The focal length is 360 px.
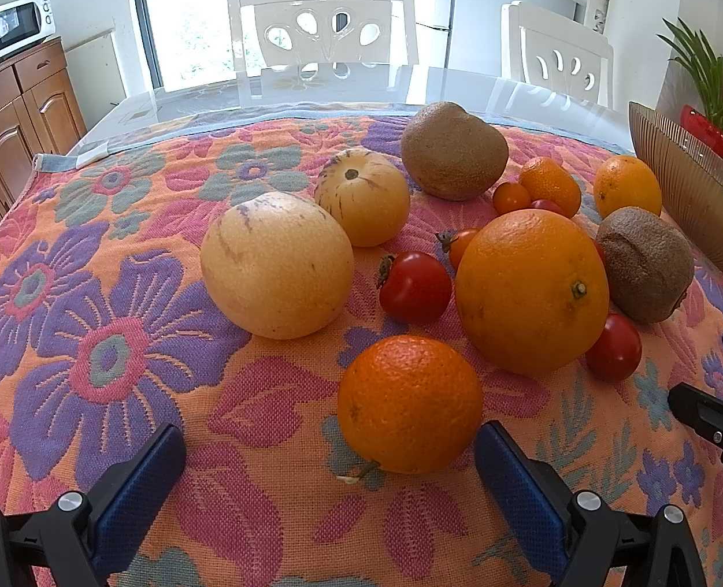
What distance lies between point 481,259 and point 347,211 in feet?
0.198

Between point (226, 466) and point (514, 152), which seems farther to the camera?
point (514, 152)

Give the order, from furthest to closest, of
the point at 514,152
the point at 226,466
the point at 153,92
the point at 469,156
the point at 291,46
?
the point at 291,46 → the point at 153,92 → the point at 514,152 → the point at 469,156 → the point at 226,466

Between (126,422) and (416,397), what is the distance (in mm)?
100

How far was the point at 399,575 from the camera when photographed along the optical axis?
0.079m

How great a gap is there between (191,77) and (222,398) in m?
1.973

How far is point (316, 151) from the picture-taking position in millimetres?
229

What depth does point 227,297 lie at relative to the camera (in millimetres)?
108

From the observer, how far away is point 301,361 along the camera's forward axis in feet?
0.406

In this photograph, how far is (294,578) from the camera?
0.249ft

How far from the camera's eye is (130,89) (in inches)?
51.82

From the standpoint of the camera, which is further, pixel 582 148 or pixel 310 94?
pixel 310 94

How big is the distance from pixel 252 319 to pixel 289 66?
50.0 cm

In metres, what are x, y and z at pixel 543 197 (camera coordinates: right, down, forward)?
(0.105, -0.057, 0.181)

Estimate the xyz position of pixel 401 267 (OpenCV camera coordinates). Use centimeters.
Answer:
(1.5, -1.0, 13.1)

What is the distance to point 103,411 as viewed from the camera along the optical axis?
10.2cm

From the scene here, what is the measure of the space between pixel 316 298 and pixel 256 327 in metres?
0.023

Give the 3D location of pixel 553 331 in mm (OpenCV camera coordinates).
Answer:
(58, 10, 96)

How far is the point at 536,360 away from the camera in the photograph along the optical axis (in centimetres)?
10.4

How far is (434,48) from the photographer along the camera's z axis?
36.94 inches

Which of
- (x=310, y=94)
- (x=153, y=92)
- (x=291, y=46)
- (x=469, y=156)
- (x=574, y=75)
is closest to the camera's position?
(x=469, y=156)

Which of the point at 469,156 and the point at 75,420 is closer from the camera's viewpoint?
the point at 75,420

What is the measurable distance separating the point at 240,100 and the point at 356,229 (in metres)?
0.298
